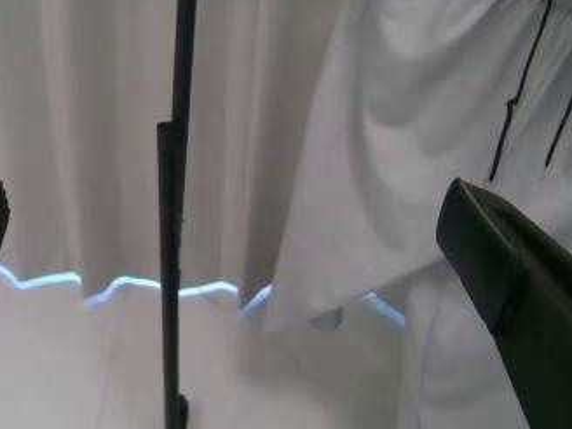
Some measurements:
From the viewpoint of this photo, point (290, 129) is 129.1 cm away.
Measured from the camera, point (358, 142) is 83.1 cm away.
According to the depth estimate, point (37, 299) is 140.5 cm from the camera.
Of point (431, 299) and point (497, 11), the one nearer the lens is point (497, 11).
